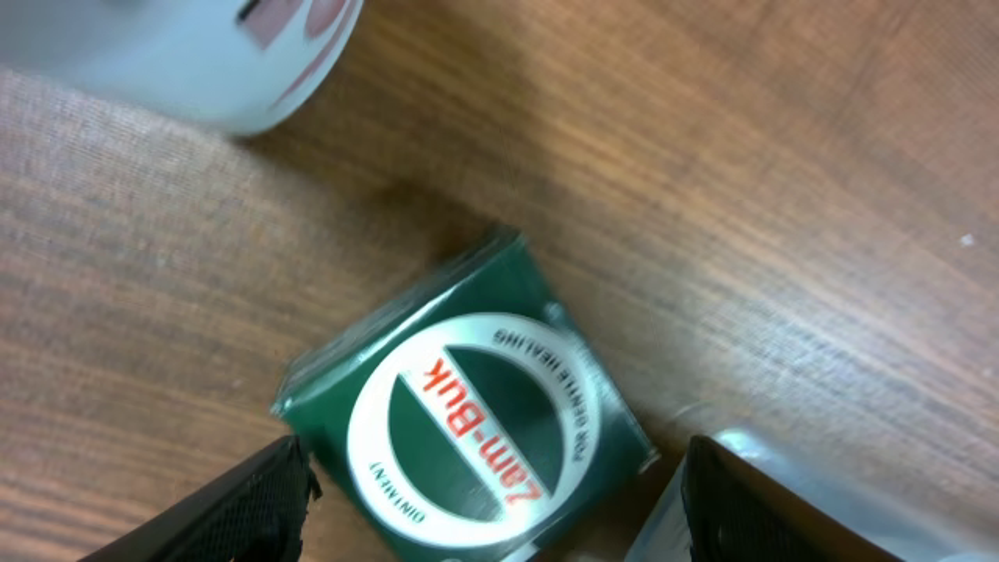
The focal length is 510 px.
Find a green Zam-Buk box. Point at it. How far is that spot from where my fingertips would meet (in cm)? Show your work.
Where the fingertips would meet: pixel (496, 461), depth ≈ 9.5 cm
Green Zam-Buk box: pixel (456, 411), depth ≈ 9.8 cm
Ahead = object depth − fingertip depth = 9.8 − 9.5 = 0.3 cm
Right of the fingertips ≈ -0.8 cm
Down from the fingertips ≈ -0.9 cm
Straight-line distance = √(ahead² + right² + down²) = √(0.3² + (-0.8)² + (-0.9)²) = 1.2 cm
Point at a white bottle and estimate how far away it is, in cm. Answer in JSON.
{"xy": [223, 75], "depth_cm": 6.9}
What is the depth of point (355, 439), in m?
0.096
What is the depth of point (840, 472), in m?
0.170
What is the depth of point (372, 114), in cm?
12.0
